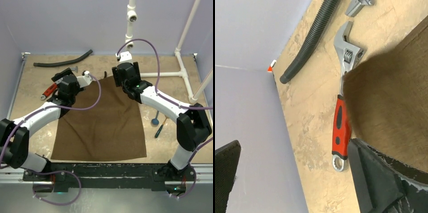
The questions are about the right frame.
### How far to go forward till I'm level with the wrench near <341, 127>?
It's 4.7 in.

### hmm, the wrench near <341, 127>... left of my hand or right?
Hmm, right.

